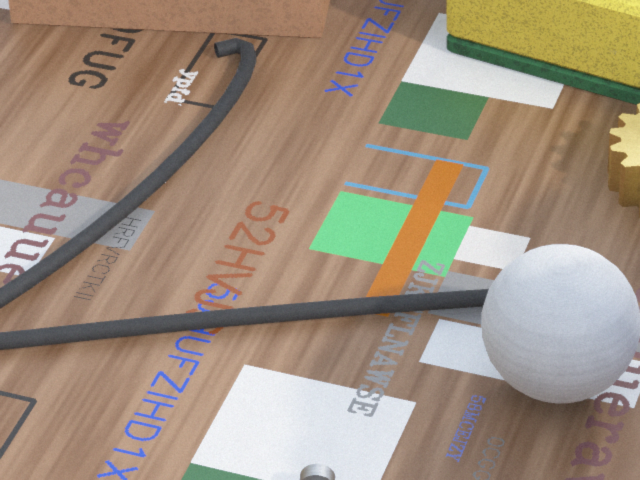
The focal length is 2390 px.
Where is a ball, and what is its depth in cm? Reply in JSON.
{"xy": [561, 323], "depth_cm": 62.3}
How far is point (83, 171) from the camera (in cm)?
73.7
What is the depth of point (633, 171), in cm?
70.7
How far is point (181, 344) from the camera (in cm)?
67.4
